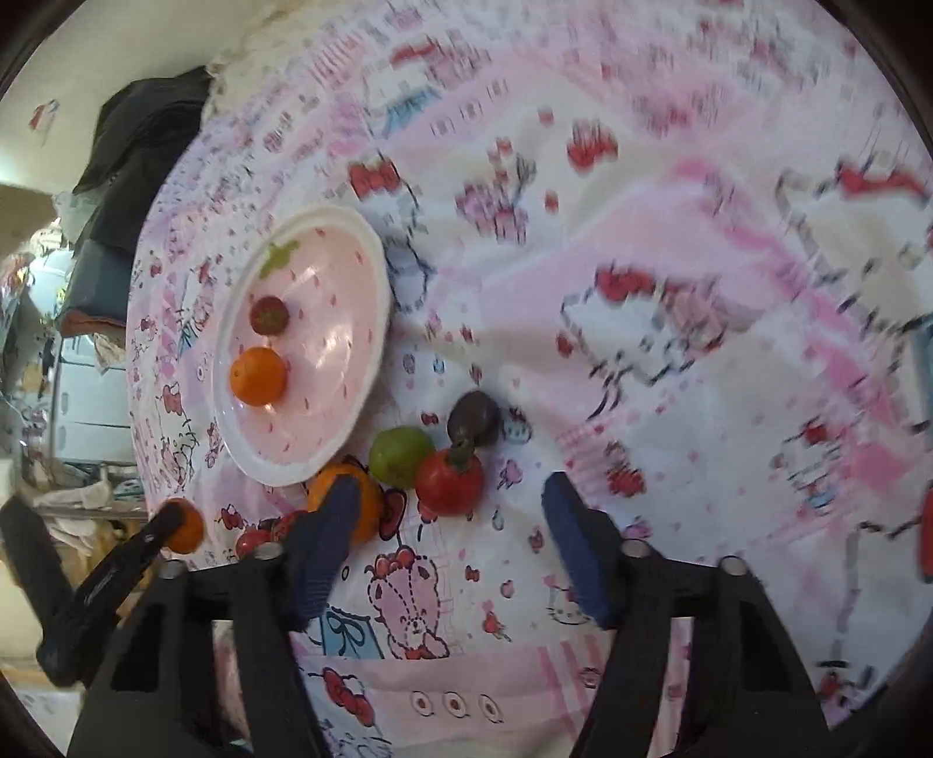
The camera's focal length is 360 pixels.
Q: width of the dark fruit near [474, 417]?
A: 24 millimeters.
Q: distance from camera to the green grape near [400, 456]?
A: 163 millimeters.
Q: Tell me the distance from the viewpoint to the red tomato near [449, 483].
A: 143 millimeters.
